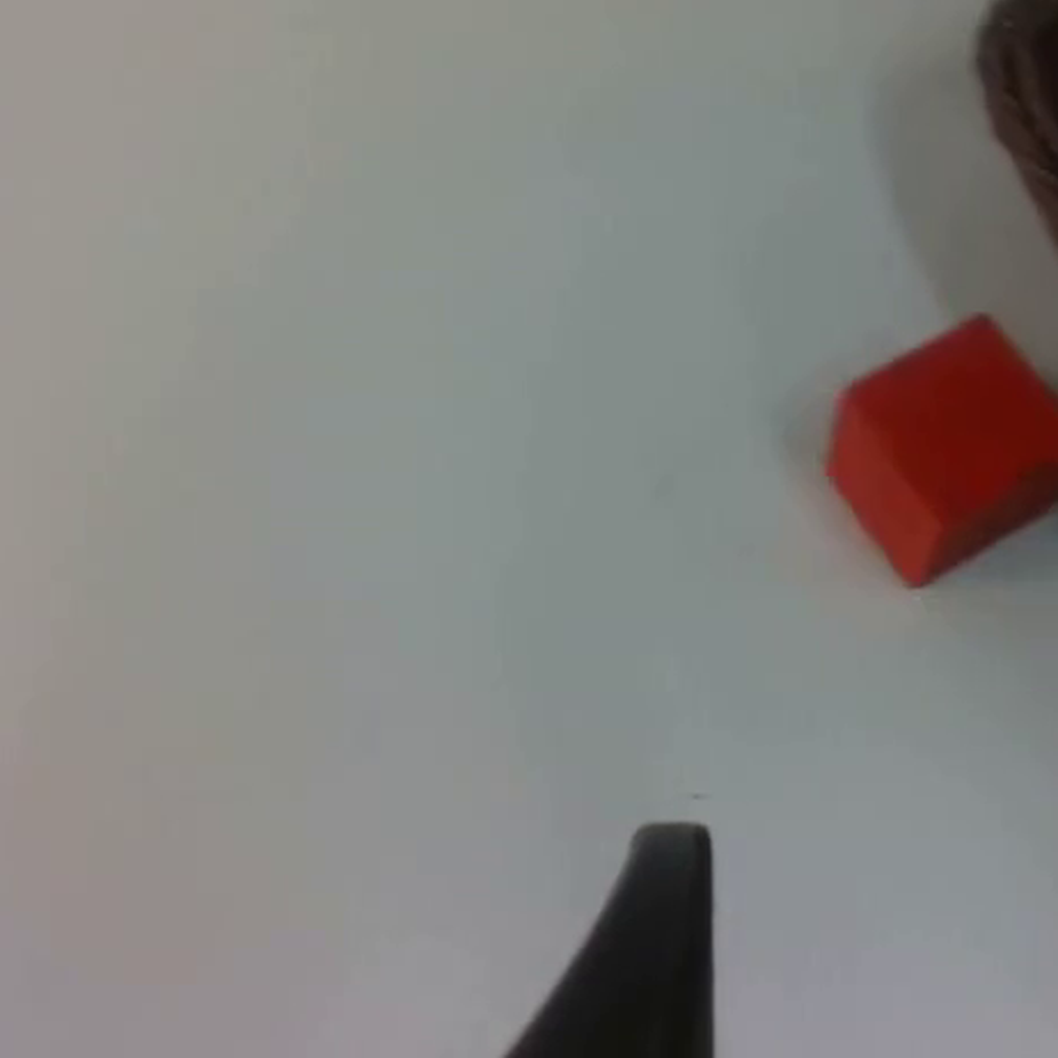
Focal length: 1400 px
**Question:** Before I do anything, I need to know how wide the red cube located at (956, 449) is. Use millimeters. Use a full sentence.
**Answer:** The real-world width of the red cube located at (956, 449) is close to 64 mm.

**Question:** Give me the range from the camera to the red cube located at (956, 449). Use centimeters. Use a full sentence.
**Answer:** Along the camera's viewing axis, the red cube located at (956, 449) is 37.3 cm out.

